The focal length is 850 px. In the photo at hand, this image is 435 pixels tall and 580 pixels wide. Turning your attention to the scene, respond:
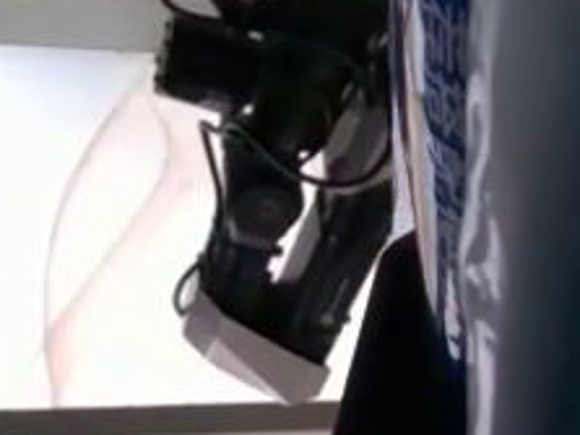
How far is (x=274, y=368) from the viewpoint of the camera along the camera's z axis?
813mm

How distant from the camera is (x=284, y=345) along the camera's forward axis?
81.7 cm

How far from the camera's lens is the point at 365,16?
2.509 feet

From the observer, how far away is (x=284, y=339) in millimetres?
816

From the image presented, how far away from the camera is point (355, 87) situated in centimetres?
76.6
